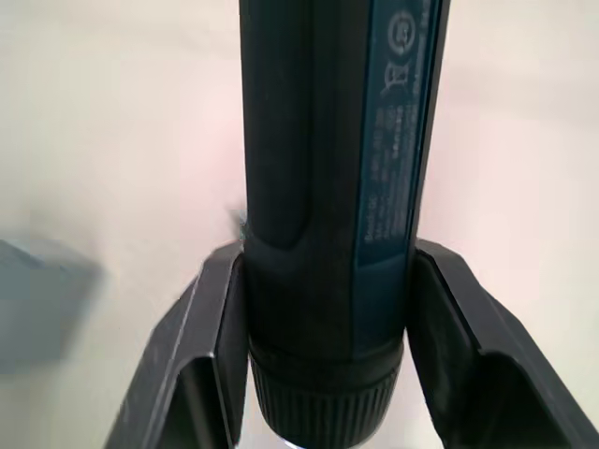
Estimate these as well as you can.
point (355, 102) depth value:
6 cm
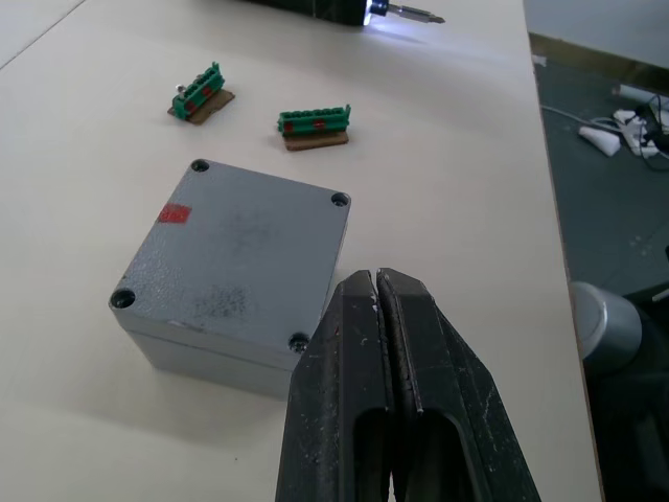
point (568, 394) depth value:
17 cm
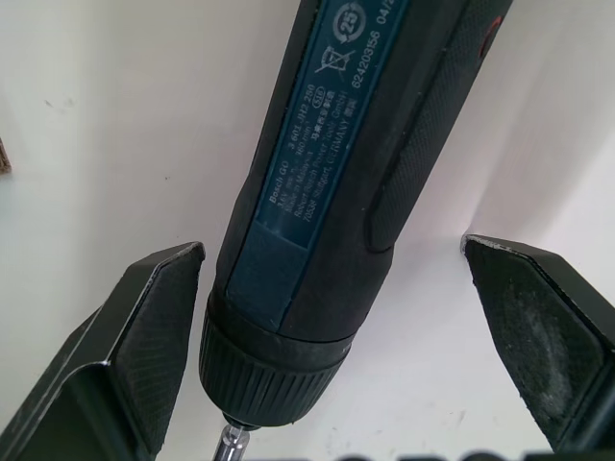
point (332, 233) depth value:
7 cm
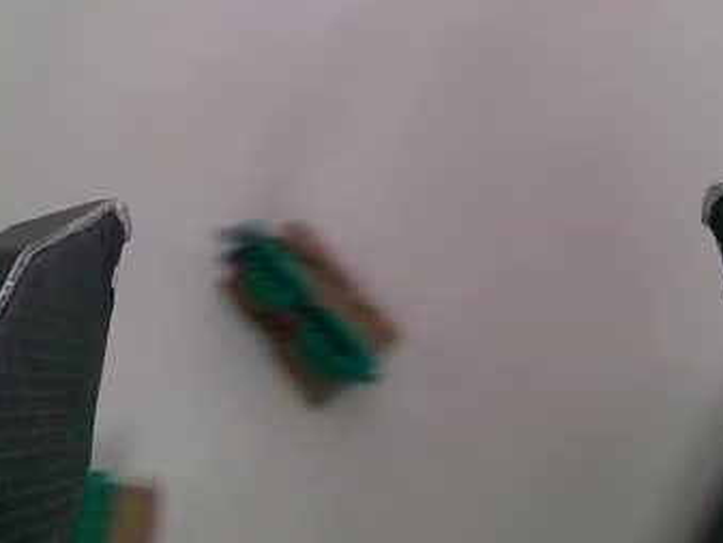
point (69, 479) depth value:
8 cm
